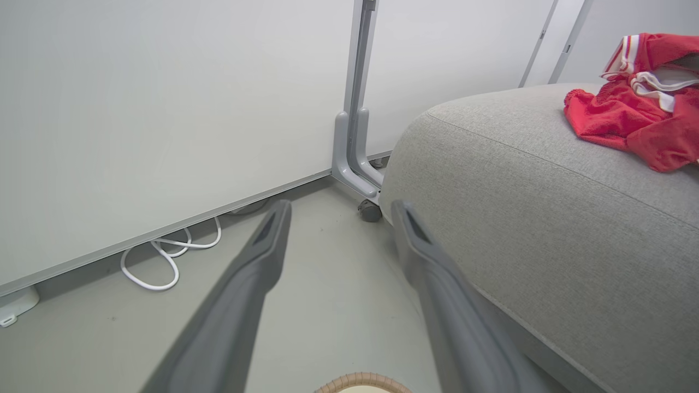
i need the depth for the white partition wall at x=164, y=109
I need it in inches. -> The depth of the white partition wall at x=164, y=109 is 16.6 in.
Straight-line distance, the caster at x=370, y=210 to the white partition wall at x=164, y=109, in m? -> Measured point to point, the caster at x=370, y=210 and the white partition wall at x=164, y=109 are 0.486 m apart.
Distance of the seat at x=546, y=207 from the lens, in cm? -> The depth of the seat at x=546, y=207 is 31.4 cm.
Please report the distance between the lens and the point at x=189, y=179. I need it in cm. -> In camera coordinates, the point at x=189, y=179 has a depth of 50.5 cm.
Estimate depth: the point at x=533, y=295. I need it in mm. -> The point at x=533, y=295 has a depth from the camera of 346 mm.
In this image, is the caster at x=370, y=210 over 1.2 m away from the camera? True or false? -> false
